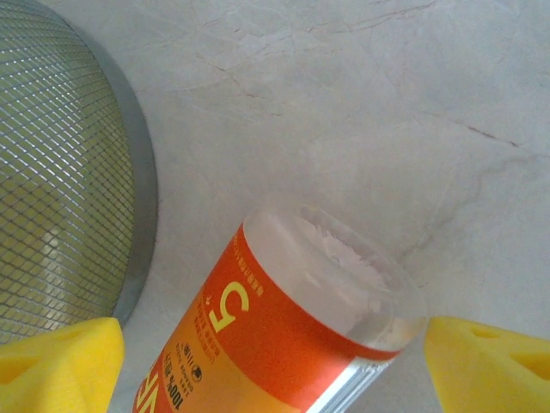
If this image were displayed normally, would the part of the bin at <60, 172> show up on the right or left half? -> left
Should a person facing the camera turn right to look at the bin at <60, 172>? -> yes
